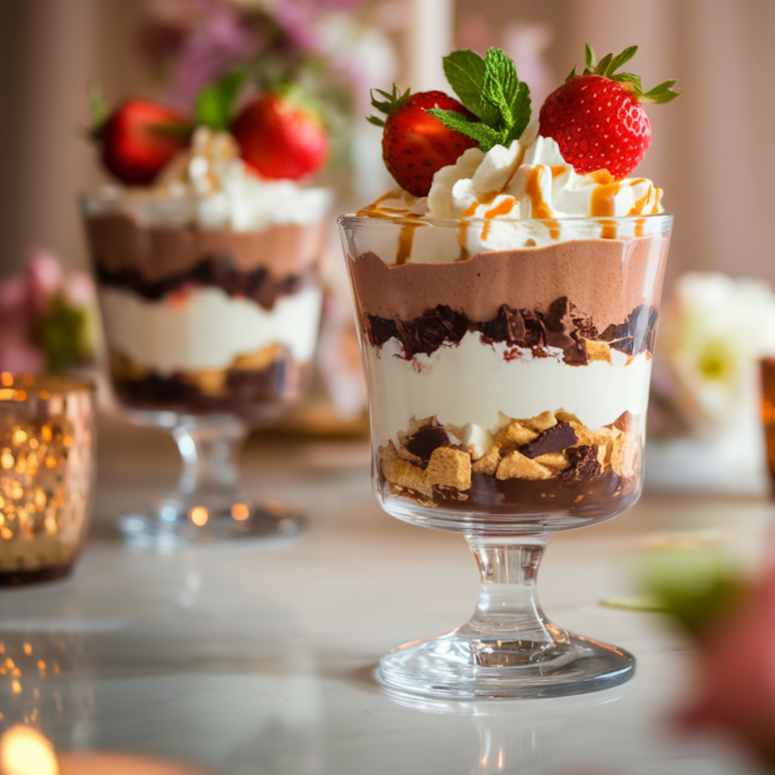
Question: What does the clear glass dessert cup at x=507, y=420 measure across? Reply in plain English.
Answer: 72 mm, roughly.

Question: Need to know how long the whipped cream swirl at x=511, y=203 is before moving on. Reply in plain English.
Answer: 80 mm end to end.

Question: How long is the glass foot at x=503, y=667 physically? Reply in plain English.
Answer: Best guess, 70 mm.

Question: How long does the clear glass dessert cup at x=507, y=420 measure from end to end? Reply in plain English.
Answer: Around 126 mm long.

